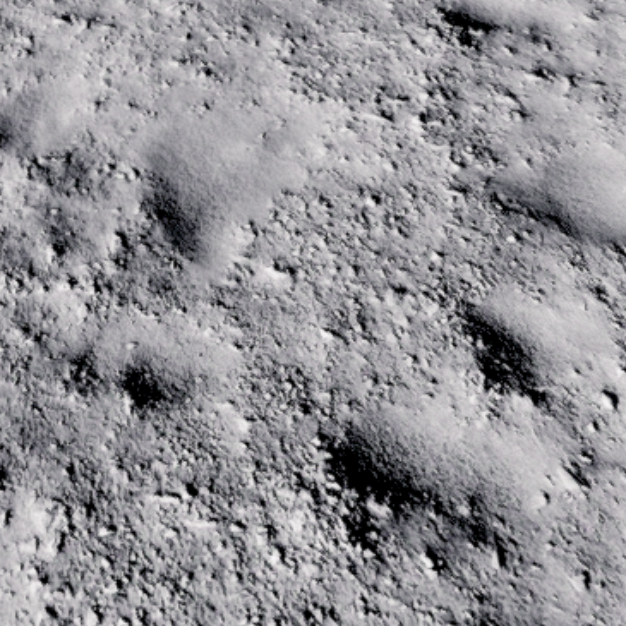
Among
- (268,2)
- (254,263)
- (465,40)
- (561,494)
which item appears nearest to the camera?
(561,494)

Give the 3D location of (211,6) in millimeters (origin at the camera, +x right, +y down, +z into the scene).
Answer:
(-893, -2693, 5402)

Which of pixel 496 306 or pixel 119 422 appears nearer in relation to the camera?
pixel 119 422

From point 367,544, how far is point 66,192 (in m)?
3.21

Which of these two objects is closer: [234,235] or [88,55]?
[234,235]

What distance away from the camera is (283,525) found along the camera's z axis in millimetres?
2551

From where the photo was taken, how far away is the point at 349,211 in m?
3.82

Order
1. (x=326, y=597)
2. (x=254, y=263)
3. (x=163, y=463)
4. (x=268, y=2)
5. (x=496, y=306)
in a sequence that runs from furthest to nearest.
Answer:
(x=268, y=2) > (x=254, y=263) > (x=496, y=306) > (x=163, y=463) > (x=326, y=597)

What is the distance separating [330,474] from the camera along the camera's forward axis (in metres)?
2.70

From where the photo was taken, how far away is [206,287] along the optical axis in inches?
138

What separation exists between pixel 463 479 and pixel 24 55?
16.4 feet

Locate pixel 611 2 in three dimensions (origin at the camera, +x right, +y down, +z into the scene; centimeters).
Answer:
(260, -263, 508)

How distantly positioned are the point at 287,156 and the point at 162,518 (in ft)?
8.83

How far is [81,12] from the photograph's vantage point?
5437mm

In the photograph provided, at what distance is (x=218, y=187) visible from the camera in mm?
4036

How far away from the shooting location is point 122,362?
3217 millimetres

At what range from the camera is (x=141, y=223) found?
3870 millimetres

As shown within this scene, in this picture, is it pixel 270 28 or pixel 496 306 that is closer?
pixel 496 306

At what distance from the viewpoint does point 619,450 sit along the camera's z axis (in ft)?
8.84

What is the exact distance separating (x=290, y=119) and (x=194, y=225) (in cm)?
123

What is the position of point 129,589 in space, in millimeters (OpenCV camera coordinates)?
(-848, 1285, 2415)

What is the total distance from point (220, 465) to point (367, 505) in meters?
0.79

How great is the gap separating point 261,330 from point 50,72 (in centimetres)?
322
